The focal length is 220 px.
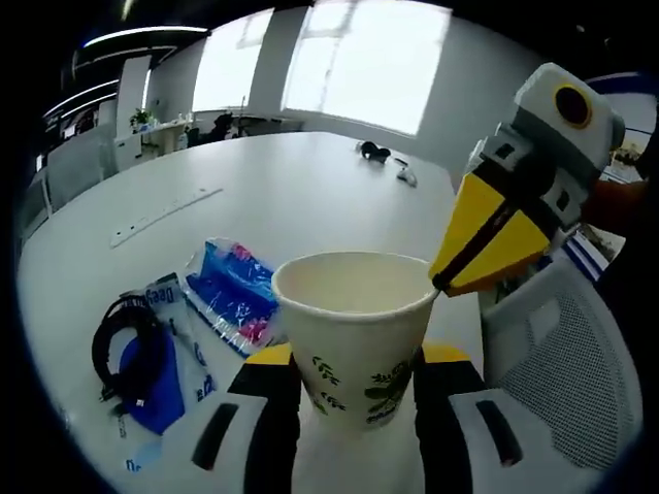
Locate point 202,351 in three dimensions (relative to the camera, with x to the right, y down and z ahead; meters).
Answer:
(-0.125, 0.098, 0.167)

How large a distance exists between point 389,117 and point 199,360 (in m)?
2.459

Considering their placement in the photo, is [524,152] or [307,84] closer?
[524,152]

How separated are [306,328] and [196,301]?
0.659 feet

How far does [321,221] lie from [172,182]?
440mm

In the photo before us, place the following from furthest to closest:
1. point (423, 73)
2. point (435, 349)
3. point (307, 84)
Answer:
point (307, 84) → point (423, 73) → point (435, 349)

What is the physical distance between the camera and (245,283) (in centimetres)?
20.2

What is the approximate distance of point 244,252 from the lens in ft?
0.889

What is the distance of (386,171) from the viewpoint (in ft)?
2.791

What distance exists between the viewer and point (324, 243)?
1.136 feet

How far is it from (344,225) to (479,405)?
14.79 inches

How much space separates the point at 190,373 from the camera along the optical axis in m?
0.140

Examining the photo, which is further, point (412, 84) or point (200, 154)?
point (412, 84)

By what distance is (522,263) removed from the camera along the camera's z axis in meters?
0.056

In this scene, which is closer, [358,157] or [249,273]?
[249,273]

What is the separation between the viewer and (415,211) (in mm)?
535

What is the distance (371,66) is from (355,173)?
79.52 inches

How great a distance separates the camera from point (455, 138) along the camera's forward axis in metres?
1.744

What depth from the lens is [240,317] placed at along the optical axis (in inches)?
7.91

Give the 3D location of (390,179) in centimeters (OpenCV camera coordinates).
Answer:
(21.9, -24.6, 75.1)

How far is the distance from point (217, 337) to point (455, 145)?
2385mm

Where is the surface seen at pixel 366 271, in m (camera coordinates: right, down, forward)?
(0.020, 0.013, 0.115)

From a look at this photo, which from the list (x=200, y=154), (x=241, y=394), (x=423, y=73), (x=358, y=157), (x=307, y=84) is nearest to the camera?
(x=241, y=394)
